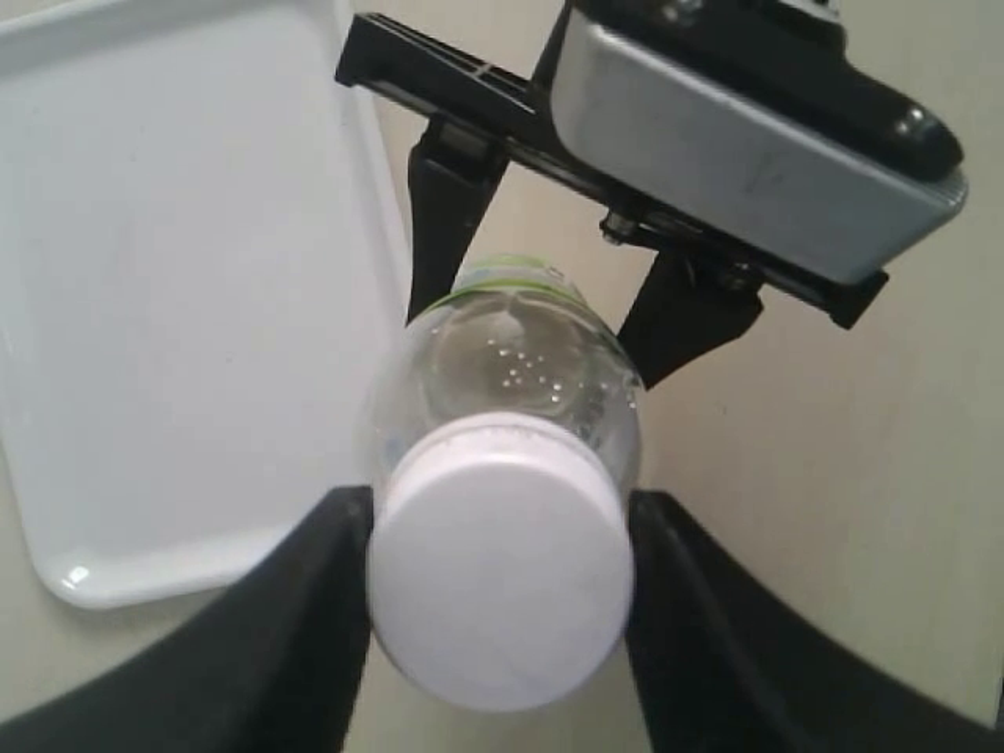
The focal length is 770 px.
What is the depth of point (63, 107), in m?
0.353
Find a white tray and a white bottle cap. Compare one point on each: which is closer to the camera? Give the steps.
White tray: at (204, 259), depth ≈ 35.0 cm
White bottle cap: at (499, 576), depth ≈ 9.4 cm
Comparison: 9.4 < 35.0
Closer: white bottle cap
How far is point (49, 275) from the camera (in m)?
0.356
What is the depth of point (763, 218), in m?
0.143
